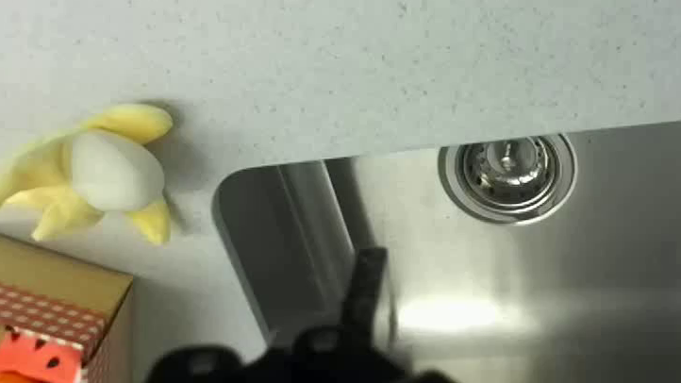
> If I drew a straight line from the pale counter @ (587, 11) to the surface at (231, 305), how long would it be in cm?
34.1 centimetres.
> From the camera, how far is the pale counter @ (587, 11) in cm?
36.2 centimetres.
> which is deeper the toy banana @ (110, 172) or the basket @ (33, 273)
The basket.
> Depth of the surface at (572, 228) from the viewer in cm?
60.2 centimetres.
